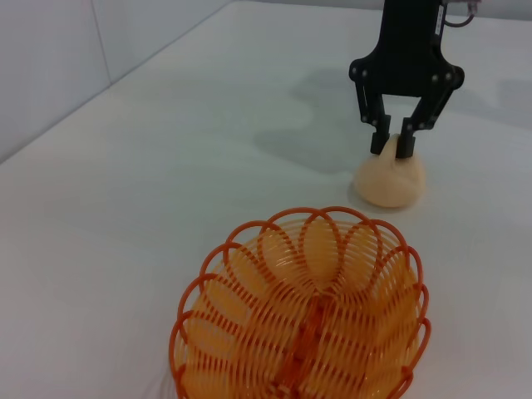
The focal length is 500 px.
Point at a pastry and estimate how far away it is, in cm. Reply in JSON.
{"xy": [391, 182], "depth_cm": 41.5}
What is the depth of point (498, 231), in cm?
40.1
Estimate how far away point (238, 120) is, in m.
0.559
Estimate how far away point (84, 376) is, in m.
0.308
